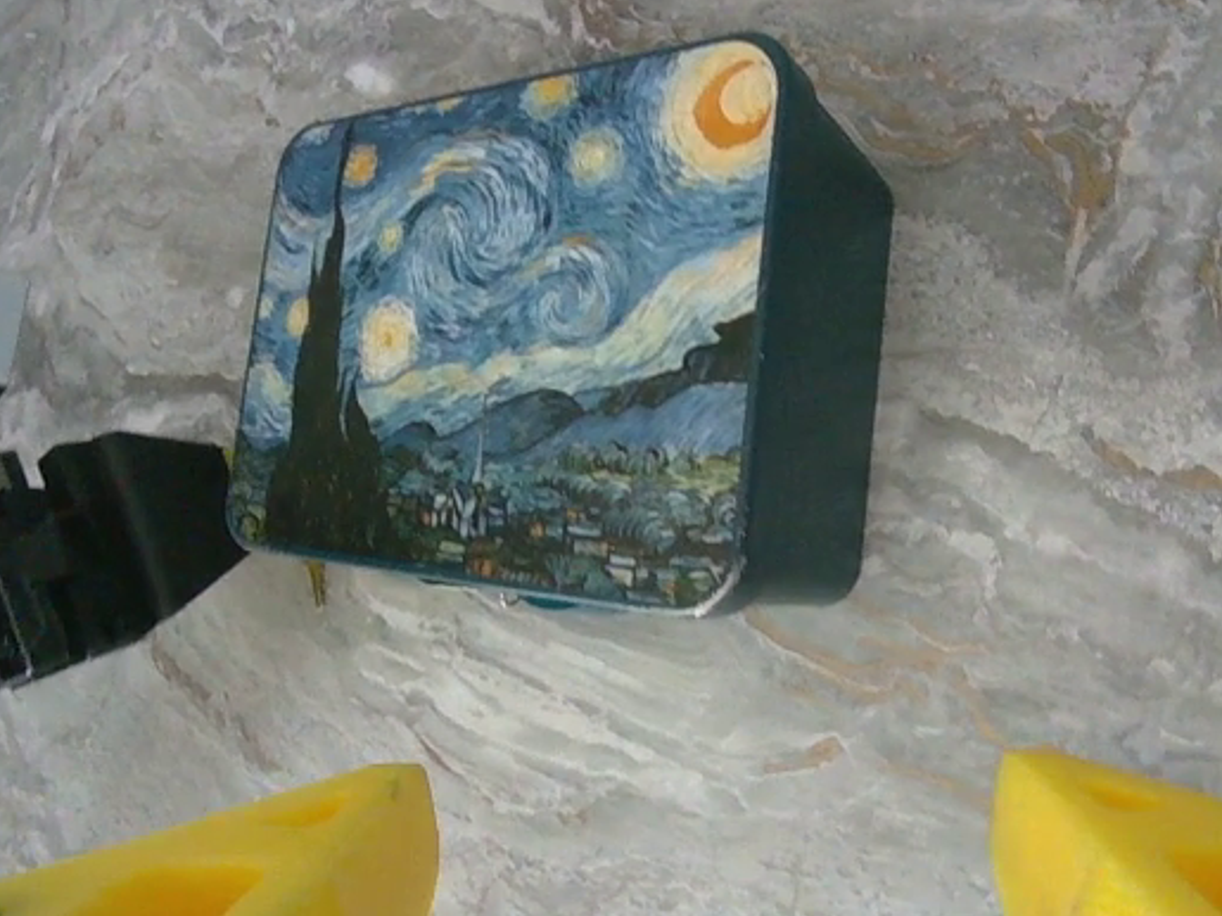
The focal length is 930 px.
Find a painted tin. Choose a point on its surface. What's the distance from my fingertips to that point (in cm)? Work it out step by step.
Where the fingertips would meet: at (713, 802), depth ≈ 9.3 cm
Painted tin: at (537, 335), depth ≈ 22.2 cm
Forward = object depth - fingertip depth = 22.2 - 9.3 = 12.9 cm
Right of the fingertips ≈ -4.1 cm
Down from the fingertips ≈ -6.3 cm
Distance = sqrt(forward^2 + right^2 + down^2) = sqrt(12.9^2 + (-4.1)^2 + (-6.3)^2) = 14.9 cm
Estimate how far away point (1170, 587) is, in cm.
21.4
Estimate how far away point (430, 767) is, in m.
0.319
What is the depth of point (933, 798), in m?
0.234
